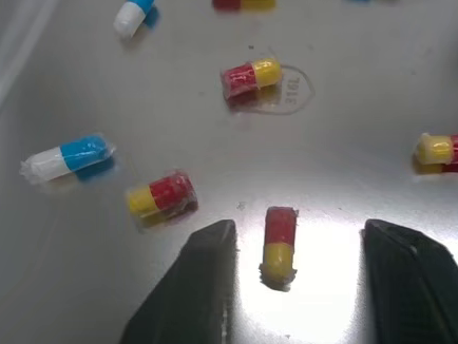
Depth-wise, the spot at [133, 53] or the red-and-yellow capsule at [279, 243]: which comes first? red-and-yellow capsule at [279, 243]
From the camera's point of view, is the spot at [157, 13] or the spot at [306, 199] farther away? spot at [157, 13]
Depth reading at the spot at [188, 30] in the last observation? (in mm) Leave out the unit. 138
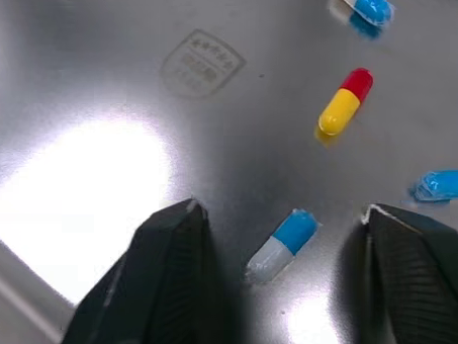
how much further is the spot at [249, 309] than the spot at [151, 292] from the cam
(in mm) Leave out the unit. 31
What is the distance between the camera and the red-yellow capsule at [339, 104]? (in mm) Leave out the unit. 110
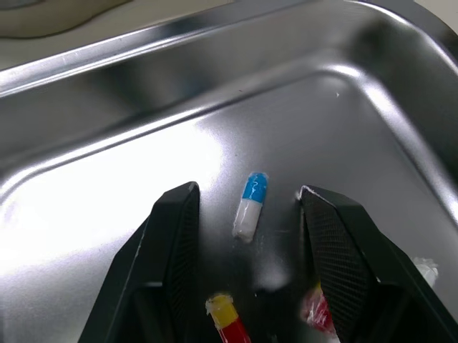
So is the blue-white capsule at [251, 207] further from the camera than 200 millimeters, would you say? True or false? False.
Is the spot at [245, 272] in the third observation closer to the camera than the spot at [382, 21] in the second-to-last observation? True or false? True.
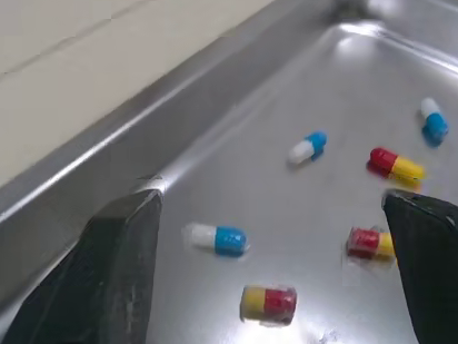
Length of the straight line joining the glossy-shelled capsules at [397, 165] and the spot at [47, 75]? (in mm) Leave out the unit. 167
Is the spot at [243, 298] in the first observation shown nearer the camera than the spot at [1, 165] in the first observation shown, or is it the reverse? spot at [243, 298] in the first observation shown
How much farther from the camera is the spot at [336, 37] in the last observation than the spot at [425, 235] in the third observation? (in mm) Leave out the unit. 139
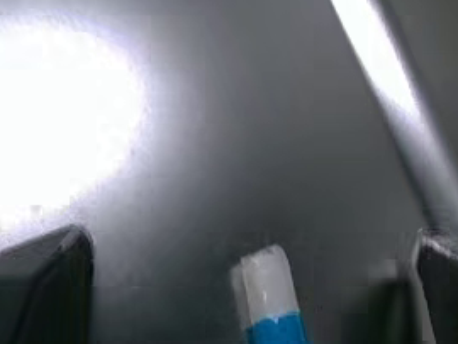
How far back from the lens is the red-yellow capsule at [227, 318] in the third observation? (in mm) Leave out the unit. 87
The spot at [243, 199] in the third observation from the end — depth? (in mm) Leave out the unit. 103
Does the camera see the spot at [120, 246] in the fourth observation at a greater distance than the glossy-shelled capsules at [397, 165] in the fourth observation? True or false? False.
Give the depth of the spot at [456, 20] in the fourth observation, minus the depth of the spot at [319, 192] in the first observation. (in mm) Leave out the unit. 122
